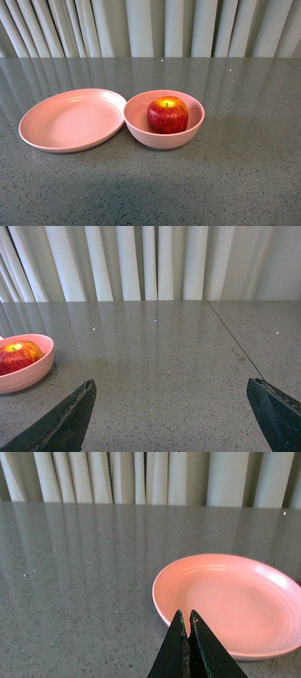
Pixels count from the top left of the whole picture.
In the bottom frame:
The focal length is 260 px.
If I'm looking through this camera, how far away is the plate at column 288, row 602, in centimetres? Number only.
32.8
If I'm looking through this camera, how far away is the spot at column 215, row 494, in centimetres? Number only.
69.0
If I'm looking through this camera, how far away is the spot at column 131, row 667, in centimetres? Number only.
26.1
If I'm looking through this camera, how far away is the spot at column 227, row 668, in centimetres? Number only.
6.9
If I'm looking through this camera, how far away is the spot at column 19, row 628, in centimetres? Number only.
30.8
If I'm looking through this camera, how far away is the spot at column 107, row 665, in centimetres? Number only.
26.4
